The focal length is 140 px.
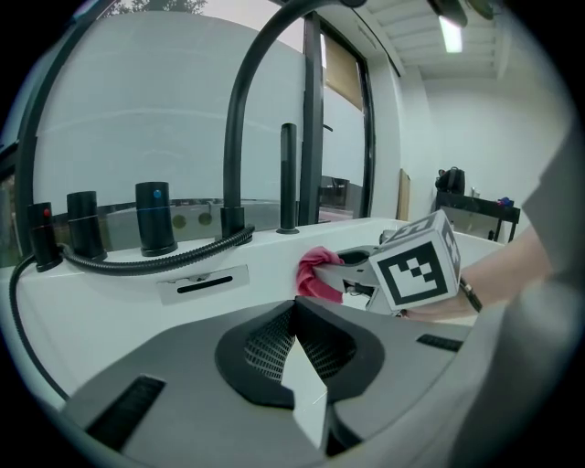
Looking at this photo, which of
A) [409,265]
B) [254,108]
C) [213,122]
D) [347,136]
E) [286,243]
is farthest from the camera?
[347,136]

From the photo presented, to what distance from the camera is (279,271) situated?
0.205 metres

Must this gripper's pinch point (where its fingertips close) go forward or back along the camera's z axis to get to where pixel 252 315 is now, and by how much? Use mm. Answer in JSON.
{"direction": "back", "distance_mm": 31}

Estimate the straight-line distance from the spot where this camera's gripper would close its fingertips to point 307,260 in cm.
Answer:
10.9

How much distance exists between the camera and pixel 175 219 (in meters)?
0.497

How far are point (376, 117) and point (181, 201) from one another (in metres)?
1.979

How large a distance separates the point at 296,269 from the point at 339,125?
1253 mm

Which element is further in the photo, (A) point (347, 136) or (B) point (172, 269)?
(A) point (347, 136)

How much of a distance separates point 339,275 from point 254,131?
2.522 ft

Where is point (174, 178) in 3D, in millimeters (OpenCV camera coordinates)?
(-496, -230, 448)

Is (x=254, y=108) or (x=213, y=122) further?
(x=254, y=108)

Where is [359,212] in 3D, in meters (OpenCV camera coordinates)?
(0.732, -0.230, 1.411)

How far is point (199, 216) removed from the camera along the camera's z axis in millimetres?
561

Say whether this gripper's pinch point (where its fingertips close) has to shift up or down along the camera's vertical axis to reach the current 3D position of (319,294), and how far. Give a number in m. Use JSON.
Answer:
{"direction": "down", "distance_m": 0.053}

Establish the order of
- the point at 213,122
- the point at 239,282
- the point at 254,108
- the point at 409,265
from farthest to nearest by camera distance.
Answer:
the point at 254,108
the point at 213,122
the point at 239,282
the point at 409,265

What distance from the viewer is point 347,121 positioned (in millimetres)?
986

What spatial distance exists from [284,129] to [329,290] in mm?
284

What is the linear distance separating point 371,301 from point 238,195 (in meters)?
0.210

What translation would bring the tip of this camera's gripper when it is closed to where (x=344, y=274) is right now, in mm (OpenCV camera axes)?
(61, 2, 64)

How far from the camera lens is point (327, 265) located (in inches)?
8.12

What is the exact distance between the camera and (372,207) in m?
1.410

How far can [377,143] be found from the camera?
4.025 ft

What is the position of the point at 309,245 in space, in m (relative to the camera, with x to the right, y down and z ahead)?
(0.029, 0.021, 0.242)

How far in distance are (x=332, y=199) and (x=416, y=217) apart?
4.593ft

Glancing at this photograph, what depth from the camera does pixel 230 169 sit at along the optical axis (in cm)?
16.0

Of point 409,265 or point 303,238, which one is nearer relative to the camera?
point 409,265

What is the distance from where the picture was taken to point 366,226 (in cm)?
39.2
